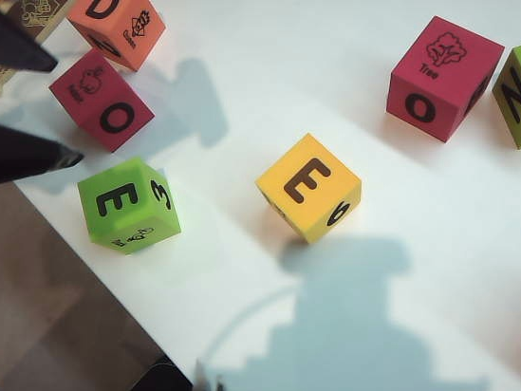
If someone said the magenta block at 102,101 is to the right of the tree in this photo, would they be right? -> no
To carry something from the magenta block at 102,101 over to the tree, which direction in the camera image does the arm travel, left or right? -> right
